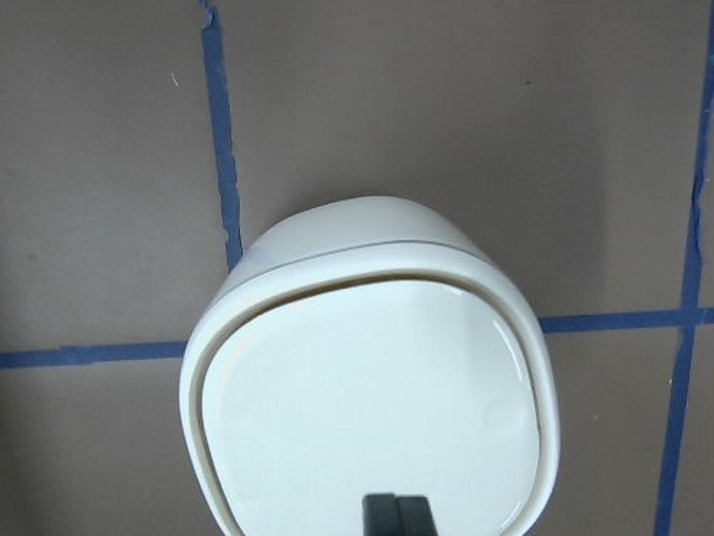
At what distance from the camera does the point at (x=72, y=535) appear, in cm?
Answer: 39.9 centimeters
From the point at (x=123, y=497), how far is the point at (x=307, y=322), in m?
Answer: 0.247 meters
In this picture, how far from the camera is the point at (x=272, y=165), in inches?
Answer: 13.2 inches
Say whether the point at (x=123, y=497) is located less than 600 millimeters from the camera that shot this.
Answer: yes
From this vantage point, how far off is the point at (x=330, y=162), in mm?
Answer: 337 millimeters
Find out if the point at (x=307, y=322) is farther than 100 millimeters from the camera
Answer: yes
